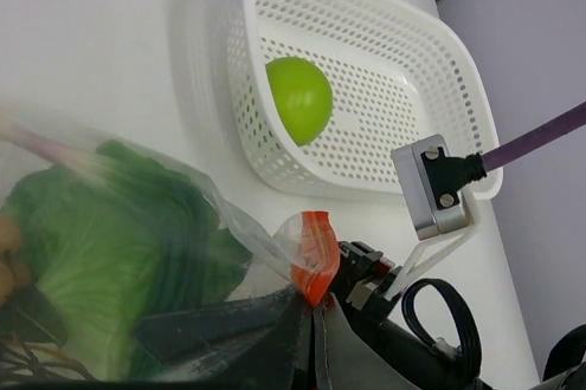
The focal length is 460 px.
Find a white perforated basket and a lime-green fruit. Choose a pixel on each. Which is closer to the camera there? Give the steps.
White perforated basket: pixel (403, 73), depth ~ 62.9 cm
Lime-green fruit: pixel (302, 93), depth ~ 40.0 cm
Comparison: 40.0 < 62.9
Closer to the camera: lime-green fruit
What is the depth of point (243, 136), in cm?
41.9
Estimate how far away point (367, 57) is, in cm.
58.7
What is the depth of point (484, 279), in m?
0.634
